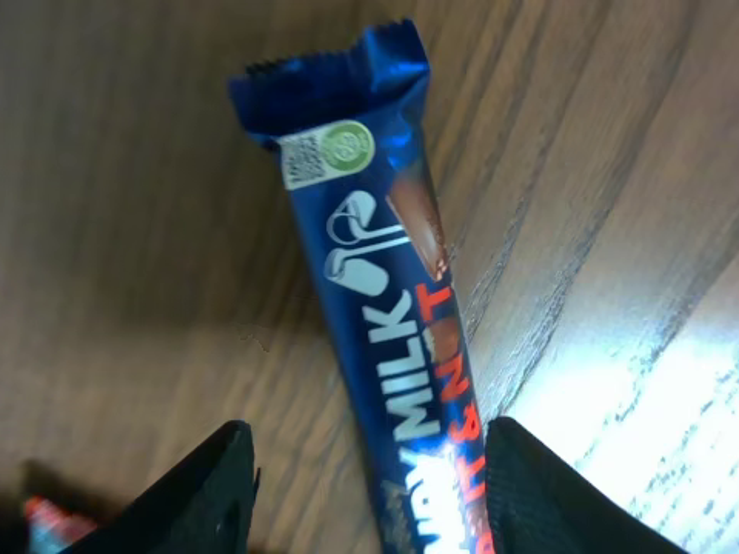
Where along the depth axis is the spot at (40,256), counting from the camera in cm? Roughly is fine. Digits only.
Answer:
13
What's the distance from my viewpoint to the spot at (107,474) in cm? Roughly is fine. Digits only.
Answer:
14
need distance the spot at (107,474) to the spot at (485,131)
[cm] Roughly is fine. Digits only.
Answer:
14
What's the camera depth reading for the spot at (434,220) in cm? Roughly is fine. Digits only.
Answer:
10
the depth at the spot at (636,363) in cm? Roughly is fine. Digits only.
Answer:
12
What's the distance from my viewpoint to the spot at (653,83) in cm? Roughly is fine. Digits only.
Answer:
10
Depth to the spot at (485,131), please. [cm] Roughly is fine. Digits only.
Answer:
11
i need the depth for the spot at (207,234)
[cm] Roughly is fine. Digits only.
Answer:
12
